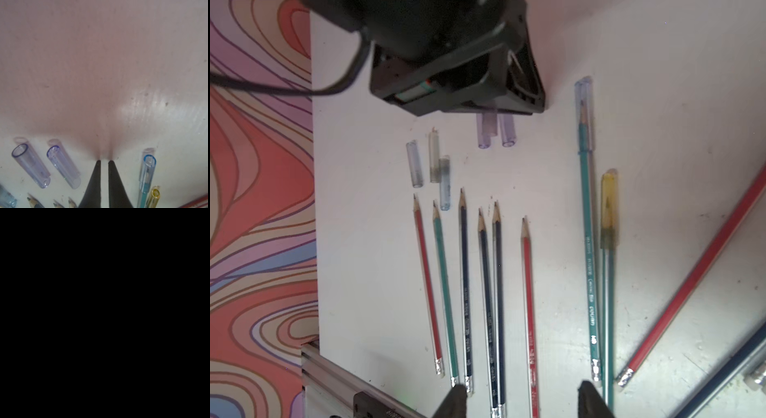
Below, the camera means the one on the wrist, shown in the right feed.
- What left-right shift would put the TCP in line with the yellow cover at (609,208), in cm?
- Roughly 5.8 centimetres right.
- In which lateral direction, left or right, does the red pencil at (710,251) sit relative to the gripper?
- I'd say right.
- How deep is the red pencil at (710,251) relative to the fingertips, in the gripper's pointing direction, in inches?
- 3.2 inches from the fingertips.
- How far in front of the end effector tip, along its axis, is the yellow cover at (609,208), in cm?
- About 12.1 centimetres.
